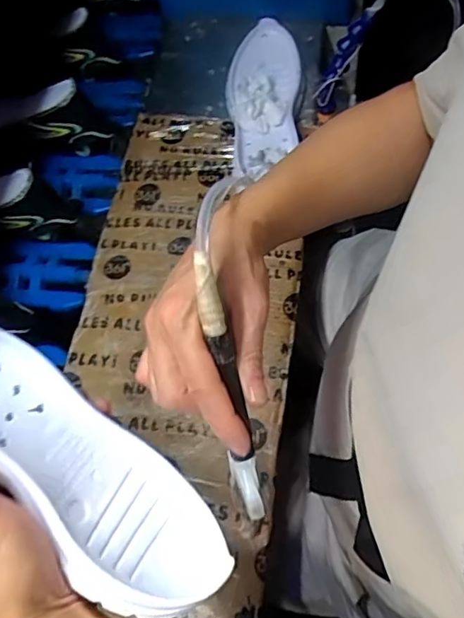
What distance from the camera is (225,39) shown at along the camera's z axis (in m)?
0.76

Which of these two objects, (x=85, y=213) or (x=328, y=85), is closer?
(x=328, y=85)

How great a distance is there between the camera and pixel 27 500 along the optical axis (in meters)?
0.33

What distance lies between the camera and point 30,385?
0.37 metres

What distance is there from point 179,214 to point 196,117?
0.15 m

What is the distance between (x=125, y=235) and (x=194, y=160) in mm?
135

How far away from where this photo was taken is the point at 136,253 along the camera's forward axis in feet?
2.16

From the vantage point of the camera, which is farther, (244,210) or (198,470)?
(198,470)

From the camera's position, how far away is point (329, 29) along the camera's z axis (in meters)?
0.79

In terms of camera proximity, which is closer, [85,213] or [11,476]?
[11,476]

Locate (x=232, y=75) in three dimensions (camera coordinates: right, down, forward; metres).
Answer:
(0.000, -0.310, 0.701)

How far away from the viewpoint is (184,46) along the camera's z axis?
2.576 feet

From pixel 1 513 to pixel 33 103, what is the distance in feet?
1.91

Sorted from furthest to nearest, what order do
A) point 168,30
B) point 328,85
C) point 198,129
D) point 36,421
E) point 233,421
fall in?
1. point 168,30
2. point 198,129
3. point 328,85
4. point 36,421
5. point 233,421

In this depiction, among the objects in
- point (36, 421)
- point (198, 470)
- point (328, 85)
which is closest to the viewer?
point (36, 421)

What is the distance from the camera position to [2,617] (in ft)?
0.97

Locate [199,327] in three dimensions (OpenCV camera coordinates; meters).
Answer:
(-0.019, 0.010, 0.319)

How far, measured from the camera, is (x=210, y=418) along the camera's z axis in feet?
1.06

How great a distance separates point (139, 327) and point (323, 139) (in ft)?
1.04

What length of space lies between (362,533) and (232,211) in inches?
10.00

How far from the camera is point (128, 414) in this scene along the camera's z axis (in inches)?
23.07

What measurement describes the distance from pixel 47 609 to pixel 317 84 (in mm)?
646

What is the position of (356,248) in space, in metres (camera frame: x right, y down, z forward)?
(0.168, -0.082, 0.717)
